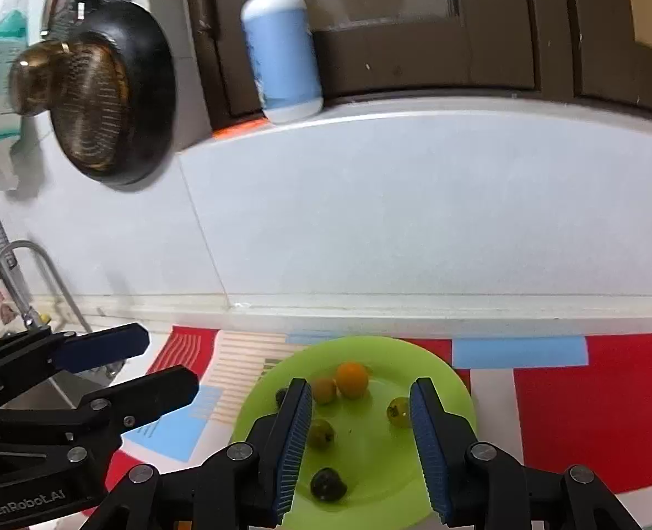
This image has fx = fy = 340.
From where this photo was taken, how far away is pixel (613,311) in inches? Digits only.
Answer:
10.3
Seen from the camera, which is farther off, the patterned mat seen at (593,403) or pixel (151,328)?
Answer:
pixel (151,328)
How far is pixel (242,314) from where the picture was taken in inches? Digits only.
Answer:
15.7
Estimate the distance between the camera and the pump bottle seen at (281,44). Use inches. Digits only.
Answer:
9.7
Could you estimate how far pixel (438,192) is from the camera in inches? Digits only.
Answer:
10.8
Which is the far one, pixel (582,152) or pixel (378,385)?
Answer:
pixel (378,385)
